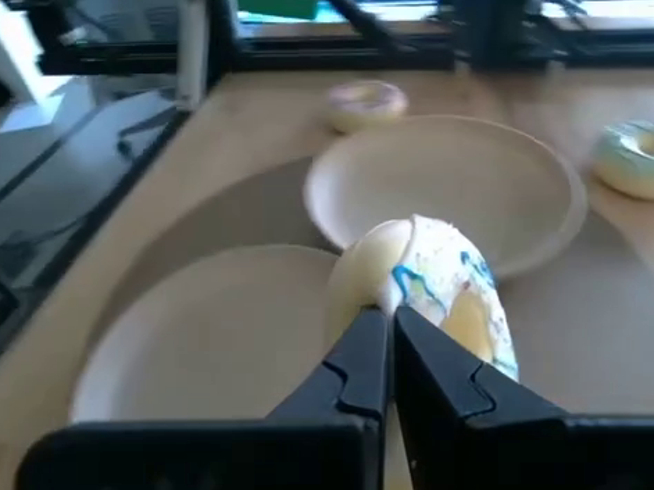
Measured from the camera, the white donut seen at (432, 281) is 12cm away.
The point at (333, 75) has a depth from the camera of 56cm.
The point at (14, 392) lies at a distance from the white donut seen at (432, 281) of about 28cm.
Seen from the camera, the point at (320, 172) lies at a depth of 35cm.
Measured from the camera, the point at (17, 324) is 31cm away.
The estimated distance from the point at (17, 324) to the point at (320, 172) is 23cm.
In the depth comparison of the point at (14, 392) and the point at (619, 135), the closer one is the point at (14, 392).
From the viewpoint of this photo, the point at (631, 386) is 23cm away.
